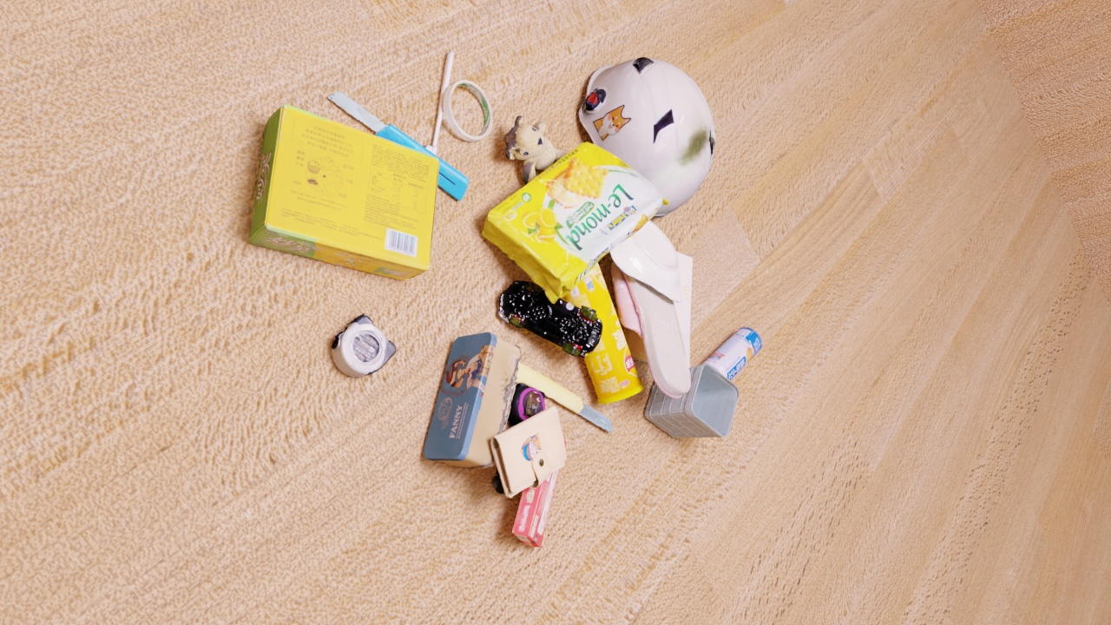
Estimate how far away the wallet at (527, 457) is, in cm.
100.9
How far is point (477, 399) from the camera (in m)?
0.98
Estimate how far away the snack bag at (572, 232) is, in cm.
113.6
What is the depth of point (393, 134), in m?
1.05
